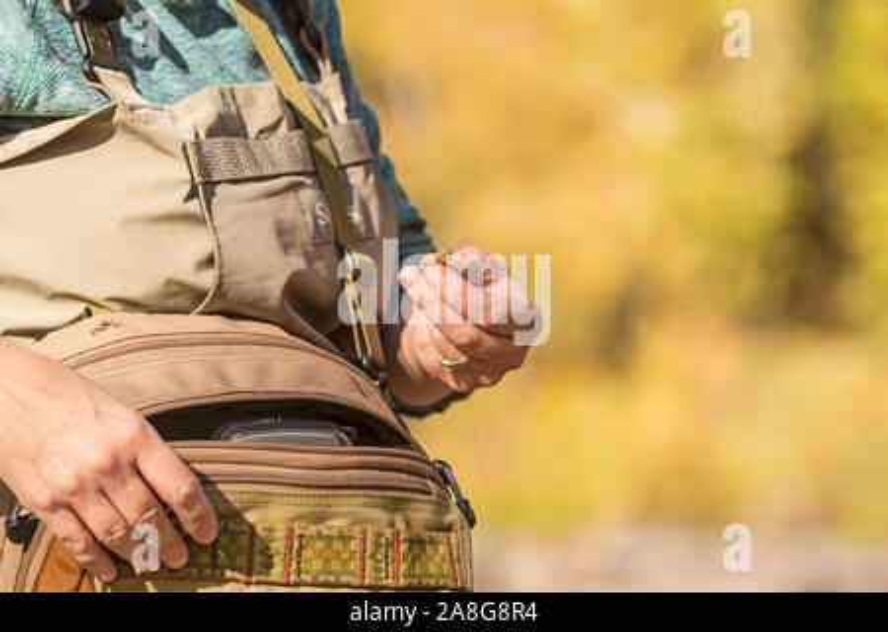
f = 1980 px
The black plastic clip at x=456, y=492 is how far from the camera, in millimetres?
~1190 mm
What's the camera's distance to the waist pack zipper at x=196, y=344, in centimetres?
~110.4 cm
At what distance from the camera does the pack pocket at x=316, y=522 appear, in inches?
~42.8 in
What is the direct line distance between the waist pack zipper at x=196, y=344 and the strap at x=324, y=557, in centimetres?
~13.8 cm
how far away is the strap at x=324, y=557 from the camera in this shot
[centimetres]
~108.4 cm
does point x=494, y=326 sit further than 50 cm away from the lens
Yep
